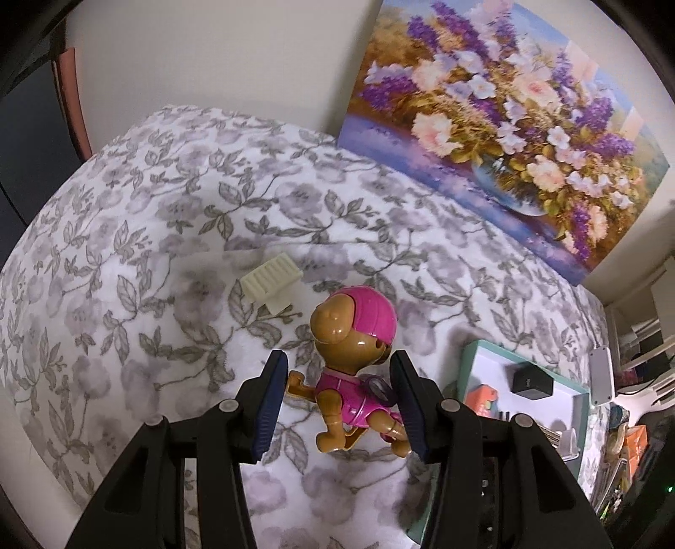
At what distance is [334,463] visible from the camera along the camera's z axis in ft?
0.648

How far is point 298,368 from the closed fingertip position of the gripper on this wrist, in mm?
116

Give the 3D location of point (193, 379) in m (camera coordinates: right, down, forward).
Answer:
(-0.134, 0.084, 0.207)

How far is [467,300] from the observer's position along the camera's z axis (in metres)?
0.311

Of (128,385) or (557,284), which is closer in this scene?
(128,385)

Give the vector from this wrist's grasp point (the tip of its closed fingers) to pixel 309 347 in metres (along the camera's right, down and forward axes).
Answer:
(-0.025, 0.021, 0.115)

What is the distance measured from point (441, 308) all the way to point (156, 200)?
1.361 ft

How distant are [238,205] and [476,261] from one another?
1.140ft

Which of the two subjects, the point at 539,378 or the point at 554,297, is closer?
the point at 539,378

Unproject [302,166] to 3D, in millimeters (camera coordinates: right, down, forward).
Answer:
(-52, -193, 370)

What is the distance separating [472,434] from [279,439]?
19.0 centimetres

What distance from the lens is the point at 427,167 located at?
1.269 feet

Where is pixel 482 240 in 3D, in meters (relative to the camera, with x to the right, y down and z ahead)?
(0.241, -0.082, 0.373)

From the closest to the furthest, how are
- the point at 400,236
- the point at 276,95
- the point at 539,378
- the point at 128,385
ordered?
the point at 128,385 < the point at 539,378 < the point at 400,236 < the point at 276,95

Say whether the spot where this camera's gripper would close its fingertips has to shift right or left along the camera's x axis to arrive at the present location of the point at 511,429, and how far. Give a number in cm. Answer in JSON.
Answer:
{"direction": "right", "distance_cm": 5.5}

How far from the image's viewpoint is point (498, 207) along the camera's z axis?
0.378 m

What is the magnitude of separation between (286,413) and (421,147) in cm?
42.2

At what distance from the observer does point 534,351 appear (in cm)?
29.5

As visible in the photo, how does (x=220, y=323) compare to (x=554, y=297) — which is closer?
(x=220, y=323)

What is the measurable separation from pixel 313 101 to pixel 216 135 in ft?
0.648

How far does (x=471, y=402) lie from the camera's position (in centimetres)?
23.0

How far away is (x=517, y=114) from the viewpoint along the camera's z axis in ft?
0.829

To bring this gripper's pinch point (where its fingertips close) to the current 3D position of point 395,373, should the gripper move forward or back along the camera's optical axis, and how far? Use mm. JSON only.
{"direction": "back", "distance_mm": 27}

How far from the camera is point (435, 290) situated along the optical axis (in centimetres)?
30.7

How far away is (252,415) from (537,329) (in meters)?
0.421

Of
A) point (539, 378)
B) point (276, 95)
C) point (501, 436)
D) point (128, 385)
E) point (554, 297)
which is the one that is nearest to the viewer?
point (501, 436)

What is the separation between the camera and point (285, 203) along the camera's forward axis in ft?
1.070
